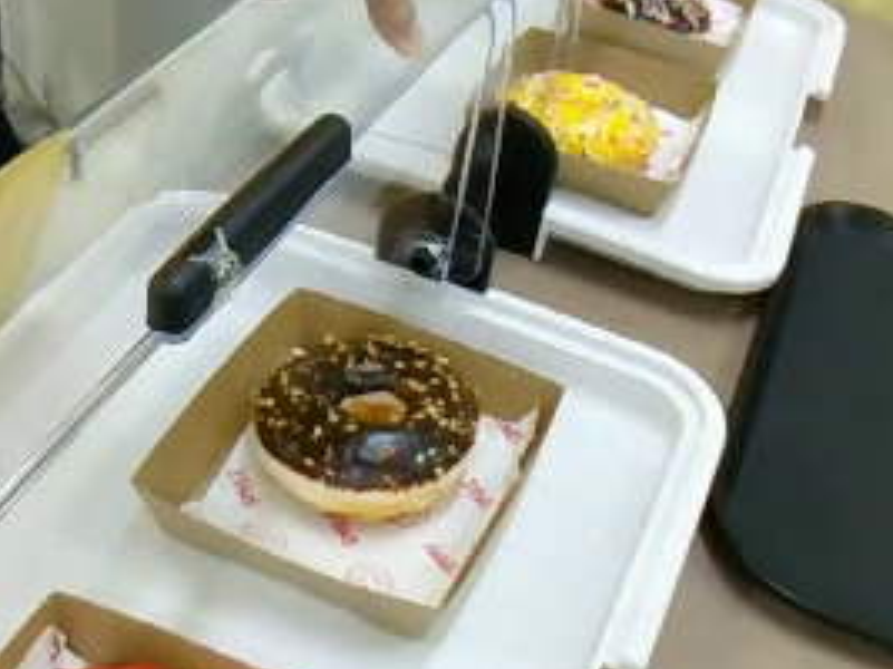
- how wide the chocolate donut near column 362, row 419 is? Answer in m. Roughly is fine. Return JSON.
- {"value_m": 0.09}
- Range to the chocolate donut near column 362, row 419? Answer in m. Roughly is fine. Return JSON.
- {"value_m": 0.49}
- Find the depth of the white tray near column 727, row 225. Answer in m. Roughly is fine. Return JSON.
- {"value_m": 0.66}
